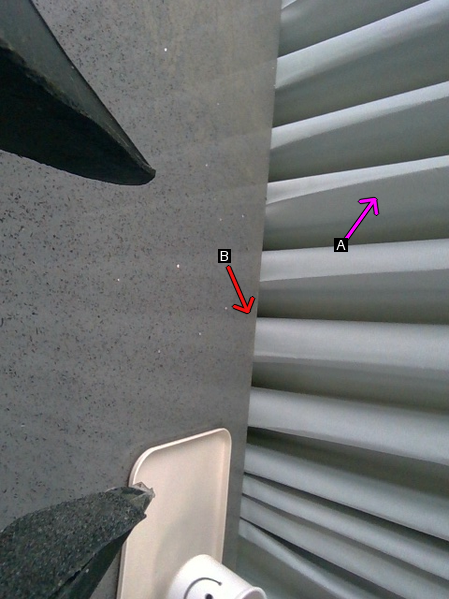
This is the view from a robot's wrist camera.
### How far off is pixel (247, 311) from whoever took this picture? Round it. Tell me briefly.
The depth is 67 cm.

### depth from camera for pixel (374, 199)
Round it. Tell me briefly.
60 cm, roughly.

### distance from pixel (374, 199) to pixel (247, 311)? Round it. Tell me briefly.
The distance is about 28 cm.

